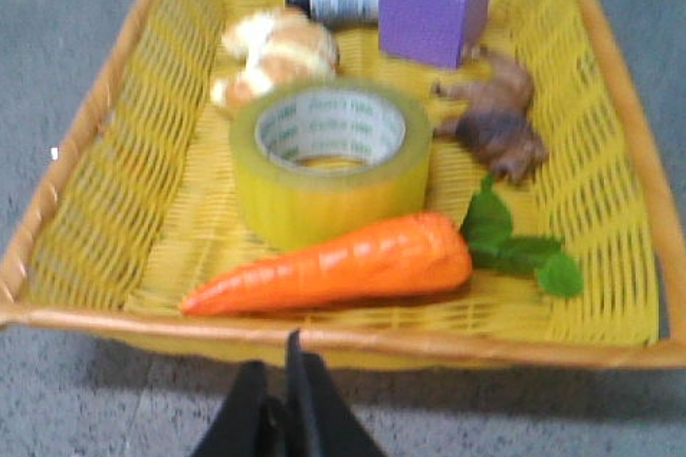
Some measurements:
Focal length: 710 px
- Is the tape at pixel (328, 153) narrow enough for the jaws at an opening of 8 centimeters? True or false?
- False.
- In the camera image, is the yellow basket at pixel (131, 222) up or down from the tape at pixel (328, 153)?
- Down.
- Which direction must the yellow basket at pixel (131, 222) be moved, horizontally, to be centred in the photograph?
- Right.
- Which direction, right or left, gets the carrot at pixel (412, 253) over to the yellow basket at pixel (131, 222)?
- Left.
